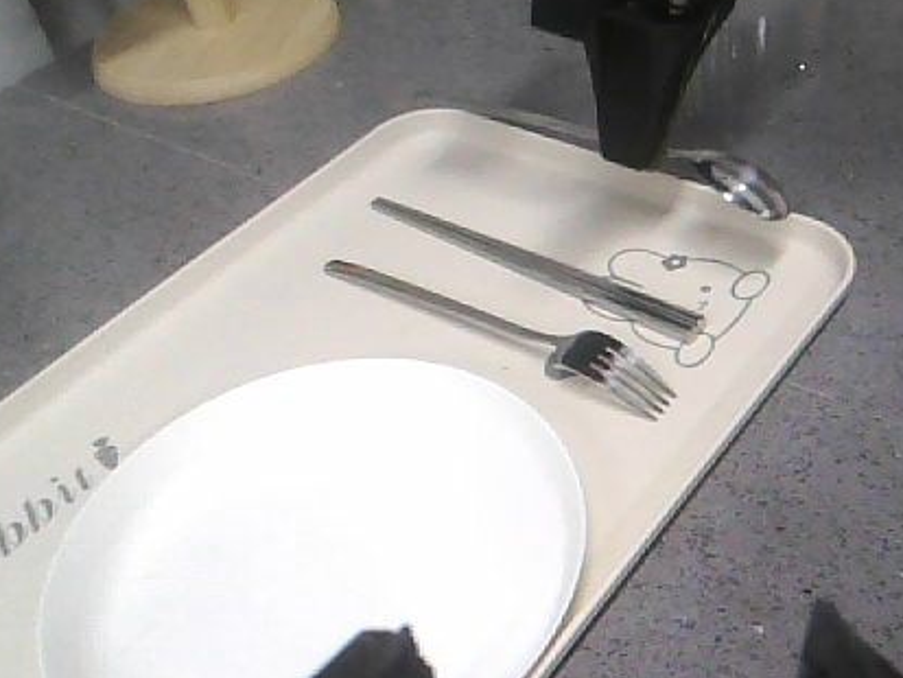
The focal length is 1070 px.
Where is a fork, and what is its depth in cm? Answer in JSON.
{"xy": [593, 355], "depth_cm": 43.4}
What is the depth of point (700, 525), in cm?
38.4
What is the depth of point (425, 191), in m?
0.533
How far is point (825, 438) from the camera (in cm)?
40.7
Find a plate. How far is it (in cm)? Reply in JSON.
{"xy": [335, 499], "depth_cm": 40.0}
